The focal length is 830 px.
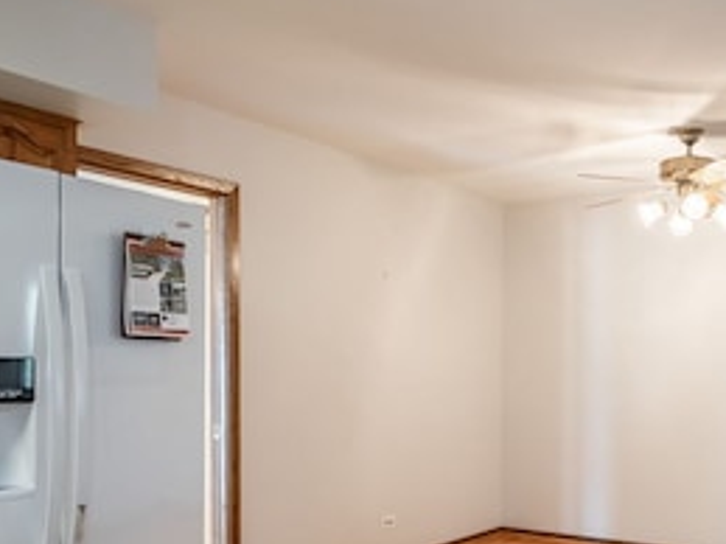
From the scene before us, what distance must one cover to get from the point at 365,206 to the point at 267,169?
778 millimetres

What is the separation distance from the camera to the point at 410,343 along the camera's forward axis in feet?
18.8

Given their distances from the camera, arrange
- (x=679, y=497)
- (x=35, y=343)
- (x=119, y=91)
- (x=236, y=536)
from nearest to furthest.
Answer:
(x=35, y=343), (x=119, y=91), (x=236, y=536), (x=679, y=497)

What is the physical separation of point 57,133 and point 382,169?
2331mm

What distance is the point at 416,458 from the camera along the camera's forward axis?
5.71 m

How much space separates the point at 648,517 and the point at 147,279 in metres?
4.07

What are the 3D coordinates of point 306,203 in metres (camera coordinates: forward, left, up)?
(5.13, 0.28, 0.38)

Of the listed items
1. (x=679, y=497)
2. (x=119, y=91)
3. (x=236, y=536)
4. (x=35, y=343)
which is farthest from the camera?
(x=679, y=497)

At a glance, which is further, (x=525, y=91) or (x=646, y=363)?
(x=646, y=363)

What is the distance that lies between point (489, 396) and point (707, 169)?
9.65 feet

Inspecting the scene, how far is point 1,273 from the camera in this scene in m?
2.78

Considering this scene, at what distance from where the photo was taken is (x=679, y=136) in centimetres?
437

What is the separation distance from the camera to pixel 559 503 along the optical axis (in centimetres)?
606

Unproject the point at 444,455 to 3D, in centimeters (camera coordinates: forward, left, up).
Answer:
(594, -60, -134)

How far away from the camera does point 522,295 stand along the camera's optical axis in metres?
6.45

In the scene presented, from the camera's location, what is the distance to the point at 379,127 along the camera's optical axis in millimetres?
4775

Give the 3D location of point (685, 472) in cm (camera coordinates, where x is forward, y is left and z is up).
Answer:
(539, -225, -140)

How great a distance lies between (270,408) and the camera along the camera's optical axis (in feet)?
15.8

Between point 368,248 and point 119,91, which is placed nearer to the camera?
point 119,91

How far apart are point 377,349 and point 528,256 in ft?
5.43

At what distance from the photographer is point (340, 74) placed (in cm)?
398

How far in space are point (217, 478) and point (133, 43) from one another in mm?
2218

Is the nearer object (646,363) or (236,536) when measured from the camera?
(236,536)
